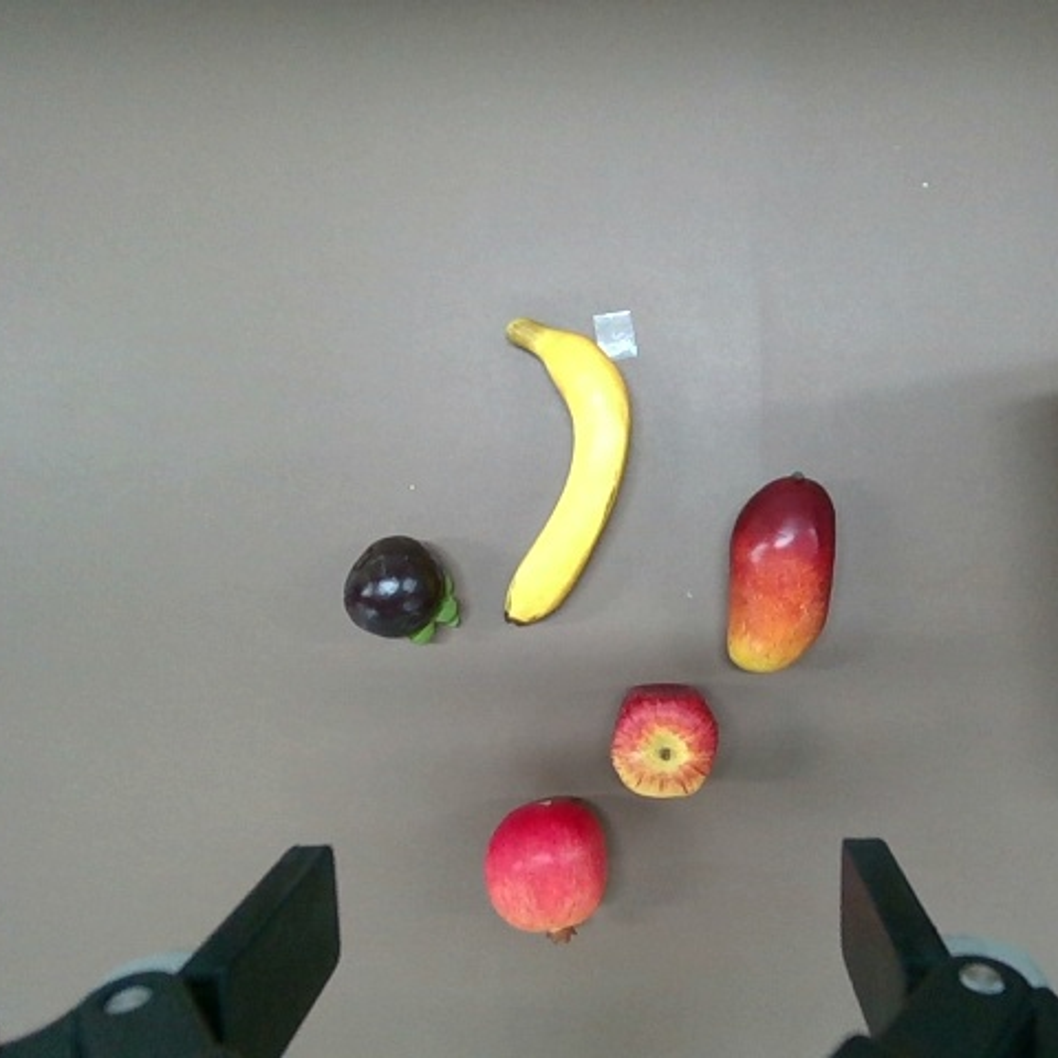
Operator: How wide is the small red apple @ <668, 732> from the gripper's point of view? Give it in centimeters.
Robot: About 6.1 cm.
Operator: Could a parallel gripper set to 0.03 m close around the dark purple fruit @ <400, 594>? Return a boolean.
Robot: False
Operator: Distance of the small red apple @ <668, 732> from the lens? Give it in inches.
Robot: About 19.7 in.
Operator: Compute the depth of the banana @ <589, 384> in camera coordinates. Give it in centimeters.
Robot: About 51.0 cm.
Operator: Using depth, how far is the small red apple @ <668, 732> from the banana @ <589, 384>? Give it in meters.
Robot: About 0.211 m.
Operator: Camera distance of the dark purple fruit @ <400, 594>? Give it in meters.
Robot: About 0.507 m.
